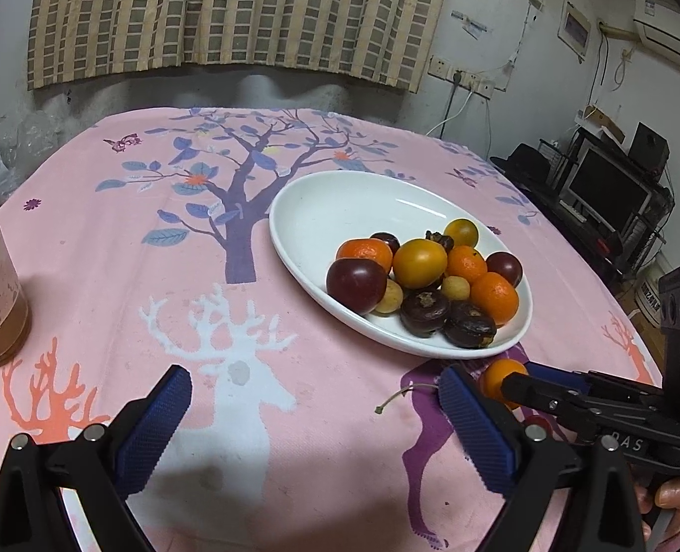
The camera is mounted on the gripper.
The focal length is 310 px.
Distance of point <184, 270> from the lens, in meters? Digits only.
0.215

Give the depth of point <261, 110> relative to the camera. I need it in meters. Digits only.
0.563

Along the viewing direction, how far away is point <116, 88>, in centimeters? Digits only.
69.7

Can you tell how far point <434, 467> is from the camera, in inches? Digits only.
6.0

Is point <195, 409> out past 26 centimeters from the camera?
no

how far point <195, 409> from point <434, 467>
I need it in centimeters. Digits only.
14.3

